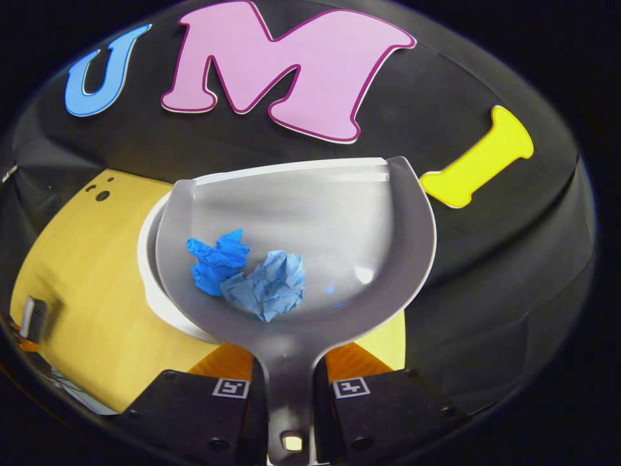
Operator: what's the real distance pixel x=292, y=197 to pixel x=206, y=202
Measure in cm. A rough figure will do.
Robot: 8 centimeters
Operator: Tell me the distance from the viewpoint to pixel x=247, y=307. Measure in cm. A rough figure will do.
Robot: 13 centimeters
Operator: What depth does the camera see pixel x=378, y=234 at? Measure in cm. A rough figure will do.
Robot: 15 centimeters
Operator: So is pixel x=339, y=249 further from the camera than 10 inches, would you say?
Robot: no
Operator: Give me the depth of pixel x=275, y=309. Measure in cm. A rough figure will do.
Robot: 13 centimeters
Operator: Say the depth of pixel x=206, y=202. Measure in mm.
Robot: 167 millimeters
